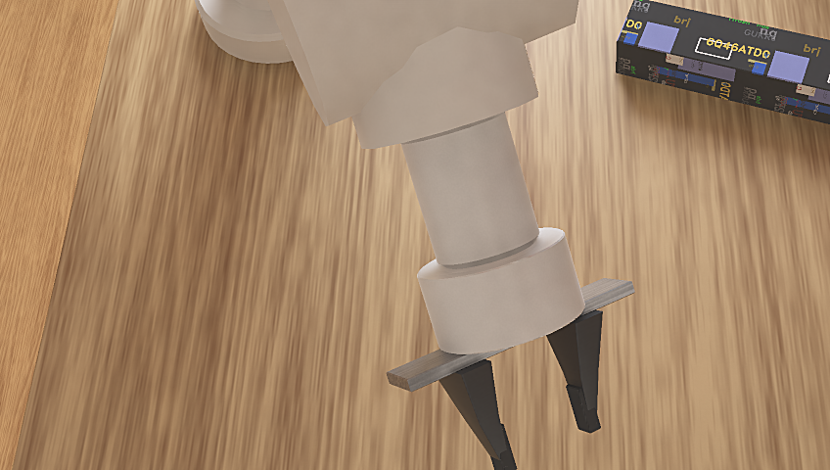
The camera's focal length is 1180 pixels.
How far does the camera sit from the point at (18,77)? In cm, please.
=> 218.5
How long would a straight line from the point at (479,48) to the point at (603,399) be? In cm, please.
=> 36.8
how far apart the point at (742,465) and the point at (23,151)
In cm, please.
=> 164.9
